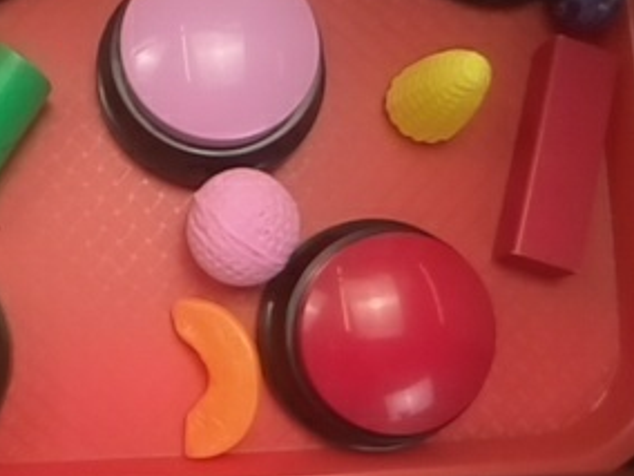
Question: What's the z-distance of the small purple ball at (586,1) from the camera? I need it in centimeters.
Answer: 32.6cm, roughly.

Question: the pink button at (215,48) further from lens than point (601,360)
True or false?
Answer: false

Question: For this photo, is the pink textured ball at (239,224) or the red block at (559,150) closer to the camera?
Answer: the pink textured ball

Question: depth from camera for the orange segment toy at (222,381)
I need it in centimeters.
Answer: Depth: 27.4cm.

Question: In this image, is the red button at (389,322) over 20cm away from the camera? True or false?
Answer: true

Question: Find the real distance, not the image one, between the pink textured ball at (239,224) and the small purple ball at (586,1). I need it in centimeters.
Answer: It's about 17.0cm.

